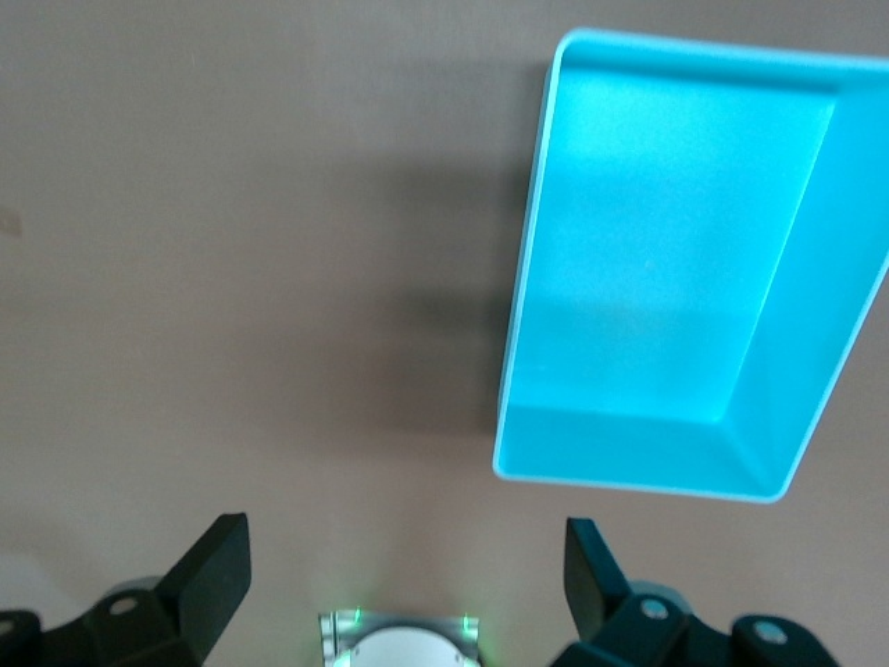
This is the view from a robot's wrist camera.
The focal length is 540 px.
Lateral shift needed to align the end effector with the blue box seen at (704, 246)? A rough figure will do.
right 23 centimetres

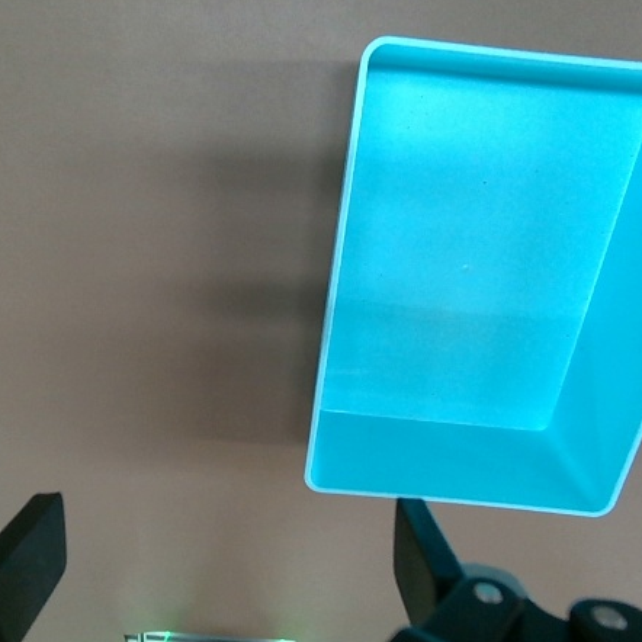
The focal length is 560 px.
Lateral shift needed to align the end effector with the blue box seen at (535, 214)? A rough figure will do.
right 23 centimetres

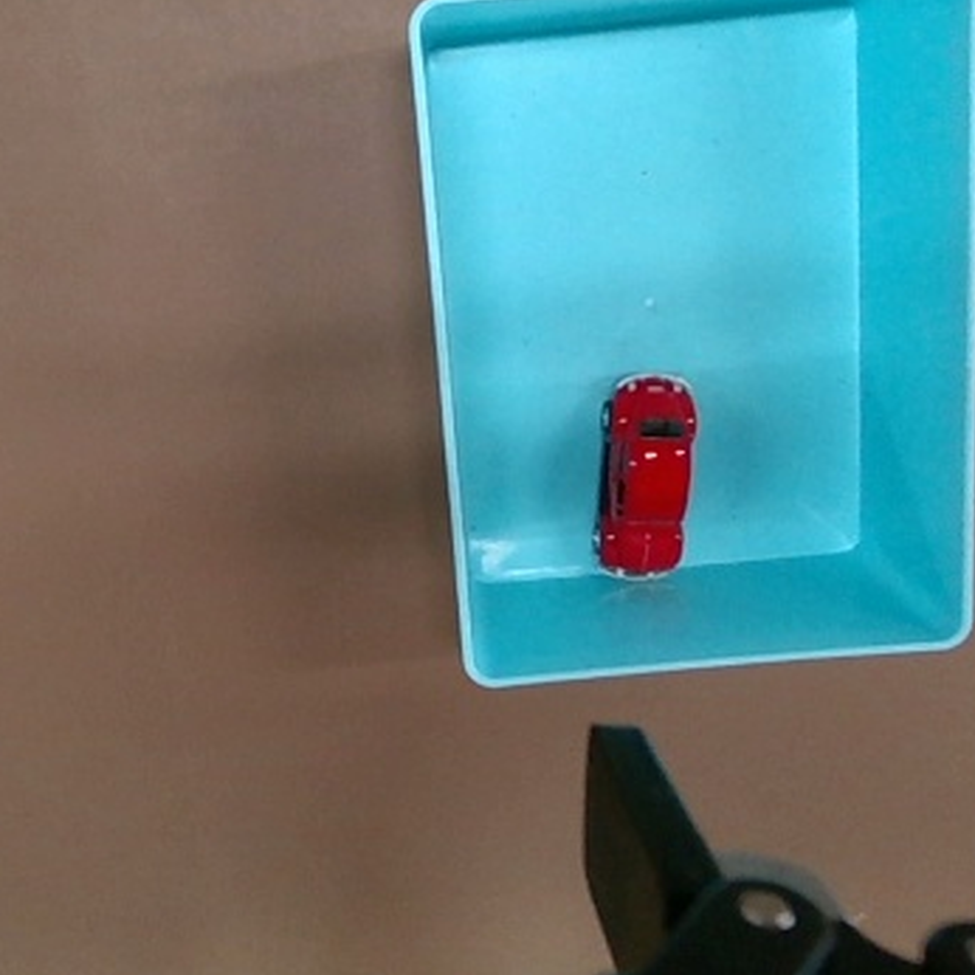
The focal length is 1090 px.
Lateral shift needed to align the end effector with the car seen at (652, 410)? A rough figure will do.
right 17 centimetres

